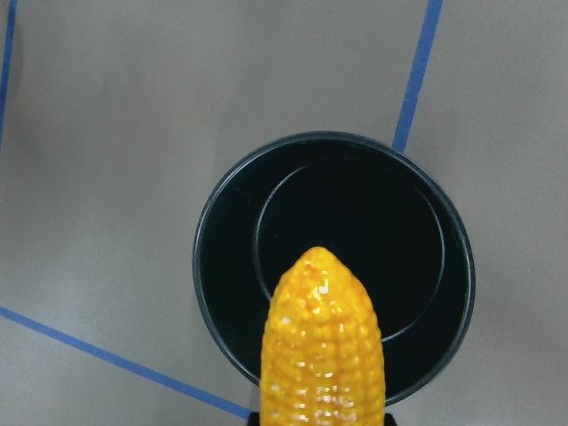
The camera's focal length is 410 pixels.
**If you stretched a string from the surface at <16, 302> straight to the surface at <362, 294>, how long would it be?
[1] 32.5 inches
[2] 124.7 inches
[3] 63.7 inches
[4] 16.6 inches**
4

**Depth reading at the surface at <16, 302>?
[1] 9.6 inches
[2] 17.0 inches**
2

**What depth does the camera see the surface at <295, 185> at?
[1] 27.5 inches
[2] 5.7 inches
[3] 12.5 inches**
3

**nearer the camera? the surface at <358, 46> or the surface at <362, 294>
[1] the surface at <362, 294>
[2] the surface at <358, 46>**
1

**What's the camera's distance to the surface at <365, 400>?
[1] 5.6 inches
[2] 11.0 inches**
1

